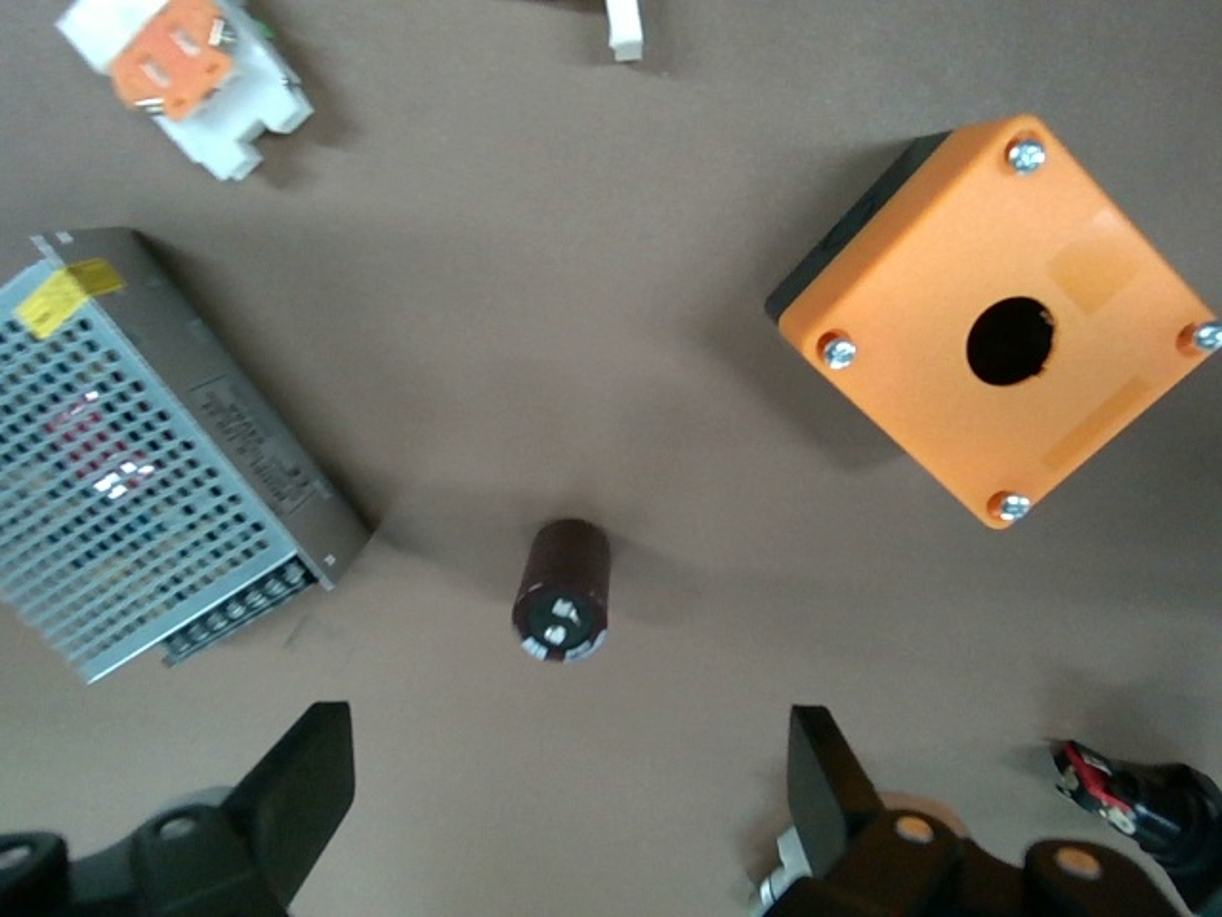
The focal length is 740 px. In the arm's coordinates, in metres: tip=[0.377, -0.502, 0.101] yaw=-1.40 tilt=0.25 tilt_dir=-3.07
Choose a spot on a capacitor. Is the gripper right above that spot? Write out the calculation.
Capacitor: at (566, 577)
Where the gripper would land: (587, 598)
Offset right in the image ≈ -0.006 m
Offset up in the image ≈ 0.006 m
Image right, in the arm's axes = (cos(yaw), sin(yaw)) = (cos(-1.40), sin(-1.40)) = (0.170, -0.985)
Image up, in the arm's axes = (-sin(yaw), cos(yaw)) = (0.985, 0.170)
Move = offset right × image right + offset up × image up = -0.006 × (0.170, -0.985) + 0.006 × (0.985, 0.170) = (0.005, 0.007) m
Target = tip + move = (0.377, -0.502) + (0.005, 0.007) = (0.382, -0.495) m
Length of the move = √(0.005² + 0.007²) = 0.009 m
Lined up (within 0.02 m)? 0.009 < 0.02, so yes
